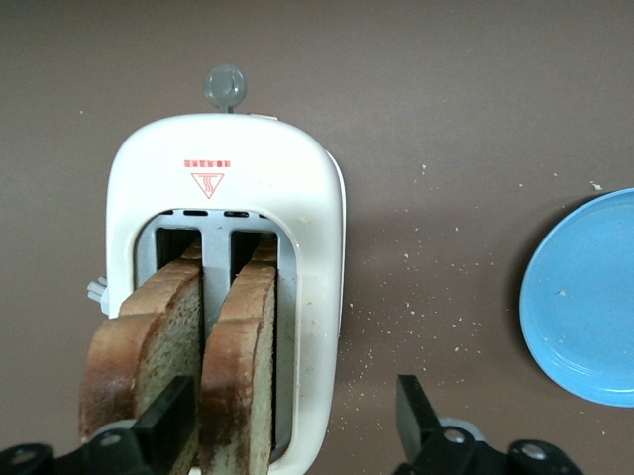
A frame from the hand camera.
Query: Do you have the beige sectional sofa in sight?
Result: No
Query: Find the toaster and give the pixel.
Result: (237, 178)
